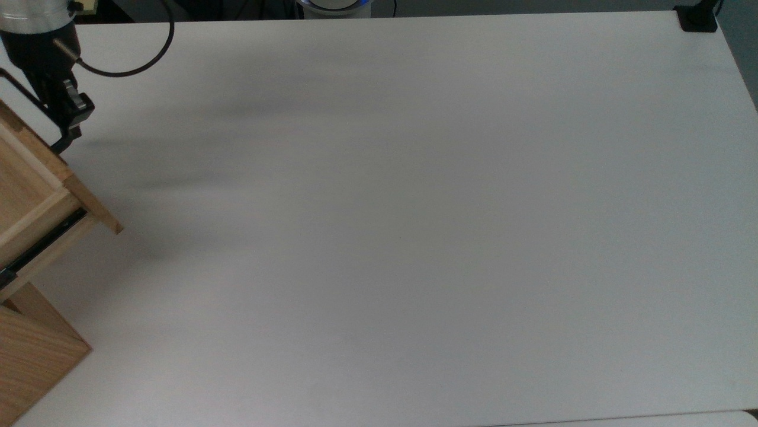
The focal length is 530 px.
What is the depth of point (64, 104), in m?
0.65
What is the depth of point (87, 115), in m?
0.65
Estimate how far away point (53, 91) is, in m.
0.62
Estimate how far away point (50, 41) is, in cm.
57.7
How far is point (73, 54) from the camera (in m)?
0.60
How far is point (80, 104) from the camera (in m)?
0.62
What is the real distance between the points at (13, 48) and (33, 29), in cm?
4.3
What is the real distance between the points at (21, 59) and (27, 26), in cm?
5.1
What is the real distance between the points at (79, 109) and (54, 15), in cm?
11.2
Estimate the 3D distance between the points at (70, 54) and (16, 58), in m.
0.05
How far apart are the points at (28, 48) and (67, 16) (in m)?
0.05
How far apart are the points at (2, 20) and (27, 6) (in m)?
0.03
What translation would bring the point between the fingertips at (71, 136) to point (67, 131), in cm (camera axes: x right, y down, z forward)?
0.6, -0.3, -2.1
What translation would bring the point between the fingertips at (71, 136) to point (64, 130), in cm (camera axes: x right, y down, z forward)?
0.4, -0.3, -2.4
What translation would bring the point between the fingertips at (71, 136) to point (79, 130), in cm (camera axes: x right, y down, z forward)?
1.8, -0.5, -1.6
